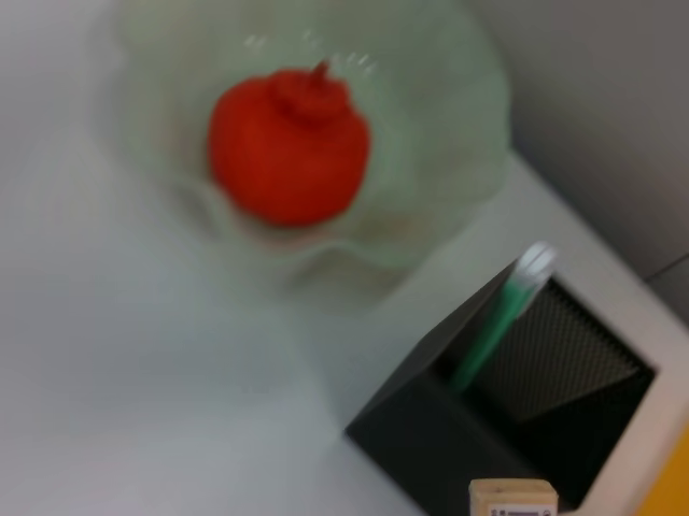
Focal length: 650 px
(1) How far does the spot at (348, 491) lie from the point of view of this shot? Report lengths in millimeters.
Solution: about 319 mm
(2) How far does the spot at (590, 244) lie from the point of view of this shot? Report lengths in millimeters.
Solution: about 438 mm
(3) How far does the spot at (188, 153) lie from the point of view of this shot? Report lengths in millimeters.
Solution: about 362 mm
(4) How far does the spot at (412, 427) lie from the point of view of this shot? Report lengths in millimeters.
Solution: about 270 mm
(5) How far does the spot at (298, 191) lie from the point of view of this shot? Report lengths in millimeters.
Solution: about 336 mm
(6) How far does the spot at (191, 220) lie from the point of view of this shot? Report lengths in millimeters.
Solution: about 361 mm
